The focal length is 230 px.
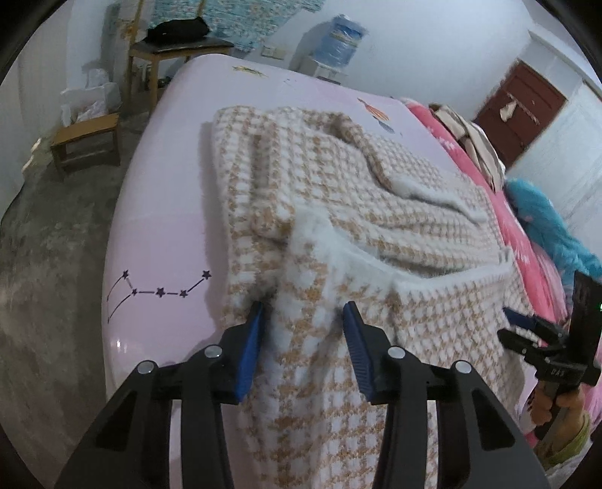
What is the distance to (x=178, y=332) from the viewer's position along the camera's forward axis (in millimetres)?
104

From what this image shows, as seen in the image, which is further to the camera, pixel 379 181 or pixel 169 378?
pixel 379 181

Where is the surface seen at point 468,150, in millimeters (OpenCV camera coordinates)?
(496, -303, 503)

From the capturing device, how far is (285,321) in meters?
0.106

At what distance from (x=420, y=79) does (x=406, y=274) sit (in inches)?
87.91

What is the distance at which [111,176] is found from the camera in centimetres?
61.5

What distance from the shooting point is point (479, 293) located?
0.165 meters

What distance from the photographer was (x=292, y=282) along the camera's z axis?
11.1 cm

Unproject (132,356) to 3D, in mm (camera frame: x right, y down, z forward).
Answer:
(-89, 54, 91)

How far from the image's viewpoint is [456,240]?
19.6cm

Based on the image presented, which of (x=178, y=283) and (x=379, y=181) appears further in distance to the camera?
(x=379, y=181)

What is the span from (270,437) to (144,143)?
0.238 m

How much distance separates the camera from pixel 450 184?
24.7 cm

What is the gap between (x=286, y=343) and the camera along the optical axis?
0.341ft

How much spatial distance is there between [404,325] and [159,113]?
30.2cm

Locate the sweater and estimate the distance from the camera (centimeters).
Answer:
(339,210), 14.0 centimeters

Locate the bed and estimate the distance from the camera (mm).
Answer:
(158, 210), 131 mm

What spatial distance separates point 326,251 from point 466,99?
2.973 meters
